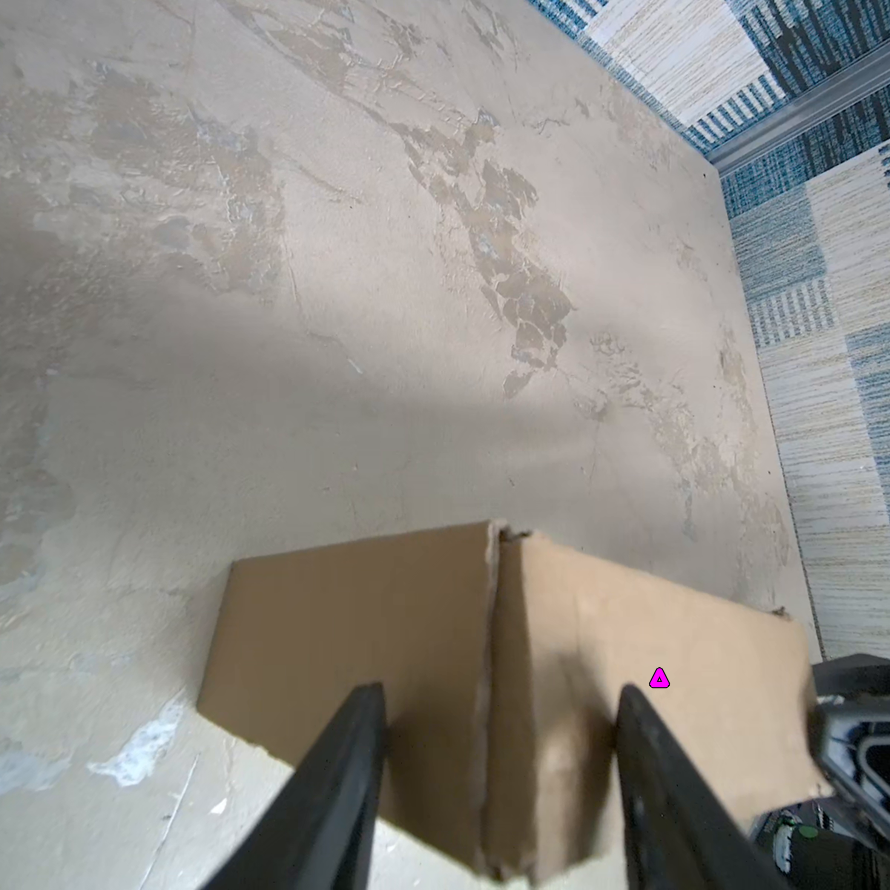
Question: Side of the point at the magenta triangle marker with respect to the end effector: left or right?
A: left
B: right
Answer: B

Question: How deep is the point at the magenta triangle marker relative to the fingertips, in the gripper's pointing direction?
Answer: 15 millimetres

